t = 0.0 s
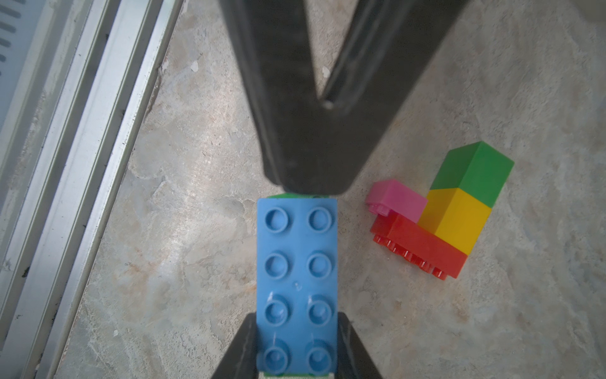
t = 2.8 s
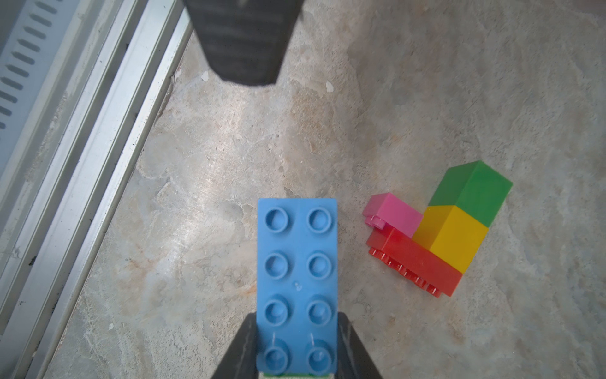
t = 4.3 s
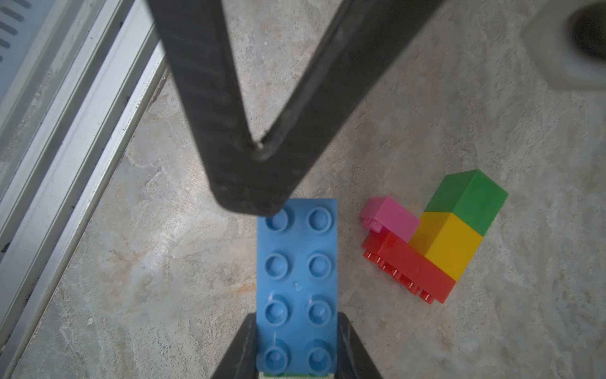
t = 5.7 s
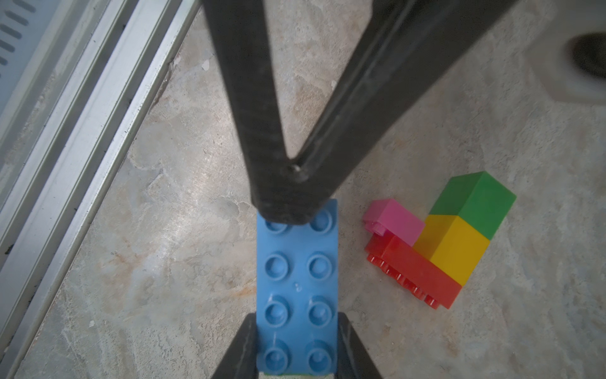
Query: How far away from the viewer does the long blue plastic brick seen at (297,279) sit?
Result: Approximately 86 millimetres
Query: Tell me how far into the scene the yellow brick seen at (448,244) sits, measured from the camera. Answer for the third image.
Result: Approximately 165 millimetres
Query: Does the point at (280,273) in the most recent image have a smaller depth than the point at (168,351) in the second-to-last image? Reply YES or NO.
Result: YES
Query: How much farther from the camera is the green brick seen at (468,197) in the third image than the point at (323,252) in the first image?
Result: 81 millimetres
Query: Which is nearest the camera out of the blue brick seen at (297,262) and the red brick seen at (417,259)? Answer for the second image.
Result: The blue brick
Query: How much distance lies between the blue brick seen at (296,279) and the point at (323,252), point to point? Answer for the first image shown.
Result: Approximately 14 millimetres
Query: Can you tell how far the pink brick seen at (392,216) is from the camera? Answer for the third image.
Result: Approximately 164 millimetres
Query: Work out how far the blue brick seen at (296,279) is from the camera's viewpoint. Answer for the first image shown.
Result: Approximately 84 millimetres
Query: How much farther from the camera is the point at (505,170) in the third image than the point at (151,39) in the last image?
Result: 30 millimetres
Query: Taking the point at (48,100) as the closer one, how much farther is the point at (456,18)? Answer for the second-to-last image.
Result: Approximately 39 millimetres
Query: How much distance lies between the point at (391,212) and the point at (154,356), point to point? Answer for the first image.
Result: Approximately 226 millimetres
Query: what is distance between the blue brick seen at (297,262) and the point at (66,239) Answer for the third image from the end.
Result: Approximately 216 millimetres
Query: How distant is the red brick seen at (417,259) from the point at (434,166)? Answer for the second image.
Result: Approximately 89 millimetres
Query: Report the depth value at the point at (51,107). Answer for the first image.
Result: Approximately 171 millimetres
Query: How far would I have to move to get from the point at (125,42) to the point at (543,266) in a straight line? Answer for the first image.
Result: Approximately 434 millimetres
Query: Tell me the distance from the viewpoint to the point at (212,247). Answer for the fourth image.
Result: Approximately 180 millimetres
